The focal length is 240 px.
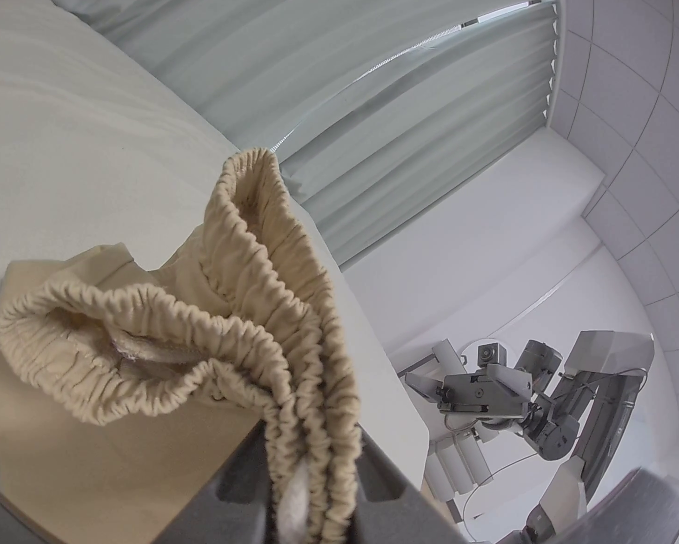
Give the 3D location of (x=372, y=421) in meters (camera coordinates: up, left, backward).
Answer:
(-0.325, -0.081, -0.475)

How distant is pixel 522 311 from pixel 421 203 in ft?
4.903

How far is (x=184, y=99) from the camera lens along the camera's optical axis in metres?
0.740

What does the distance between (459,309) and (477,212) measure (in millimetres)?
908

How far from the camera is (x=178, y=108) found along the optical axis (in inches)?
23.67

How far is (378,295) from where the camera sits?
7.242ft

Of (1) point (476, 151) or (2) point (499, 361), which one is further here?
(1) point (476, 151)

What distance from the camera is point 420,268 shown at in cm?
215.6

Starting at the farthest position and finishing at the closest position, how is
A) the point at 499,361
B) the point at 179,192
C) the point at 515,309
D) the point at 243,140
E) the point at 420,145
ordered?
the point at 515,309, the point at 420,145, the point at 243,140, the point at 179,192, the point at 499,361

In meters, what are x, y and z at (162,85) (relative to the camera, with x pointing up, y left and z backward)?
(0.707, 0.616, -0.605)

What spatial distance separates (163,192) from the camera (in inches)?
12.05

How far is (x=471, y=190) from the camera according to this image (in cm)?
207.8

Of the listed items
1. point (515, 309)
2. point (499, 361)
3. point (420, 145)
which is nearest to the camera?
point (499, 361)

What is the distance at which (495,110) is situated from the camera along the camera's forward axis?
1.494 meters

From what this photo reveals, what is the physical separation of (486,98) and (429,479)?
10.121ft

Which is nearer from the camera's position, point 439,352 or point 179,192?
point 179,192

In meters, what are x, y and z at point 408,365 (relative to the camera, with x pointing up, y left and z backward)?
(-0.912, -0.701, -2.271)

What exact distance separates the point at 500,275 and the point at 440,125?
1.415 m

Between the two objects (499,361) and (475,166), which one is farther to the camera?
(475,166)

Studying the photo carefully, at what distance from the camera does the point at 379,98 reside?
3.740ft

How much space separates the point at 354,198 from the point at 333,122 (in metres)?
0.621

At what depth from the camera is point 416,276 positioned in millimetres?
2160

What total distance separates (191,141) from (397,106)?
1120mm
